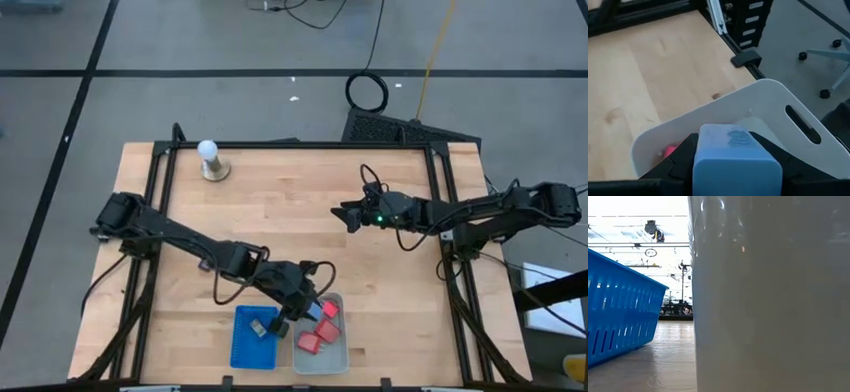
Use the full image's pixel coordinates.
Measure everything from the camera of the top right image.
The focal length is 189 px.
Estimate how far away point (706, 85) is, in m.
0.331
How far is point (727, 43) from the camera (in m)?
0.393
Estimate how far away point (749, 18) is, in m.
0.544
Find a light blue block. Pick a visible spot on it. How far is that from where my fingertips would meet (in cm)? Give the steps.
Where the fingertips would meet: at (721, 138), depth ≈ 11.0 cm
Light blue block: at (736, 159), depth ≈ 5.8 cm
Ahead = object depth - fingertip depth = 5.8 - 11.0 = -5.2 cm
Right of the fingertips ≈ 0.0 cm
Down from the fingertips ≈ -0.2 cm
Straight-line distance = √(ahead² + right² + down²) = √((-5.2)² + 0.0² + (-0.2)²) = 5.2 cm
